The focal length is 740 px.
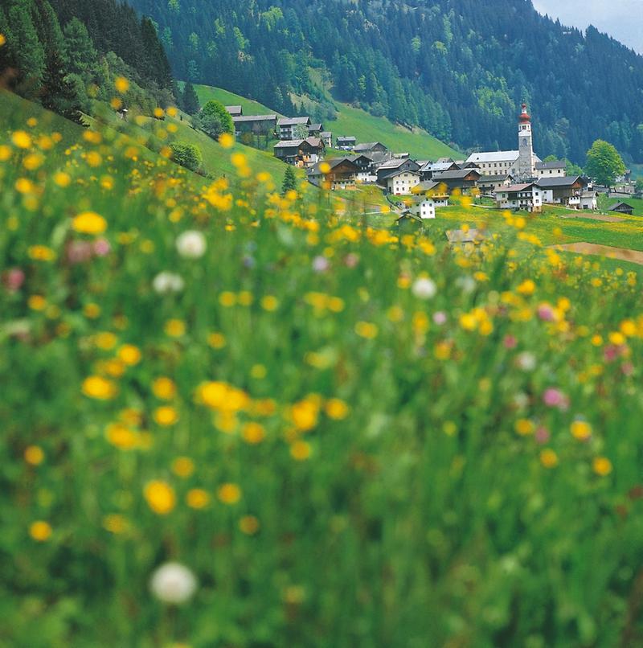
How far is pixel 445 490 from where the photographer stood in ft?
12.2

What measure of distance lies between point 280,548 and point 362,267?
3.39m

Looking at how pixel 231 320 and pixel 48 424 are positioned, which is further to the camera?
pixel 231 320

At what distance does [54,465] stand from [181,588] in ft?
3.87

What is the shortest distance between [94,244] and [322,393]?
6.84ft

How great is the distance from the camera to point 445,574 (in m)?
3.30

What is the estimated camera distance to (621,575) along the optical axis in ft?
12.7

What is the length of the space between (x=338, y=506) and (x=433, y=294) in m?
2.56

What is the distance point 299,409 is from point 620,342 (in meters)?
3.58

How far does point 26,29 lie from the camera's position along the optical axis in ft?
172

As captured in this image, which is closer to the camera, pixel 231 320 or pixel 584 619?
pixel 584 619

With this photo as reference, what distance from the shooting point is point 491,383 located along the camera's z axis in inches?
190

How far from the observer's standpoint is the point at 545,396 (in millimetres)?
4746

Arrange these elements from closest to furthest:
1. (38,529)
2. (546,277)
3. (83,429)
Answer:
(38,529)
(83,429)
(546,277)

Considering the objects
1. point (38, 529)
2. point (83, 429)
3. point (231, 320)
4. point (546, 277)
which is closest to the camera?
point (38, 529)

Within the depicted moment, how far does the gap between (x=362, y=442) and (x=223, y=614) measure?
1147 mm

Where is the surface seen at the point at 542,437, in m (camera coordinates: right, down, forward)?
(1.31, 0.67, 4.36)

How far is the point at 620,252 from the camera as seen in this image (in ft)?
26.5

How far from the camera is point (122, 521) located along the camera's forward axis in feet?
10.2

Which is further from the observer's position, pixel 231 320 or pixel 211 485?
pixel 231 320

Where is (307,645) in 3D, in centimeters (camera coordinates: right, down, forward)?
(-6, 133, 303)

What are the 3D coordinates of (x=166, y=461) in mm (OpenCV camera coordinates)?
(-701, 621, 3332)

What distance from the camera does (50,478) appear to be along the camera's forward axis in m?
3.39
